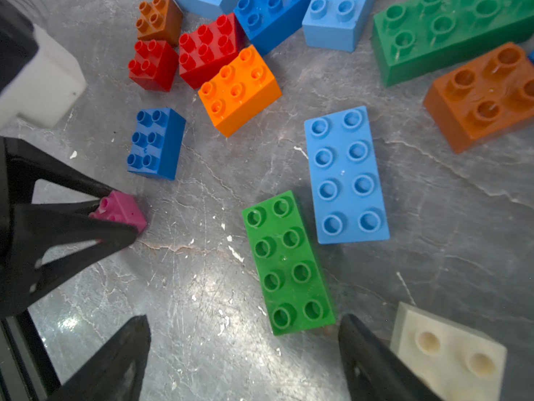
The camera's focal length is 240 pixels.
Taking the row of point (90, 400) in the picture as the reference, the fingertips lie above it.
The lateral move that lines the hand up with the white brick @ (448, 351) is 7.9 centimetres to the right.
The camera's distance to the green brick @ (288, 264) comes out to 12.7 centimetres.
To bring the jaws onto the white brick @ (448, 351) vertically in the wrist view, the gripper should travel 0.7 centimetres down.
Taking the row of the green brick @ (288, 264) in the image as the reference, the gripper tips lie below it.
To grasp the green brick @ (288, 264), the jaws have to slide right.
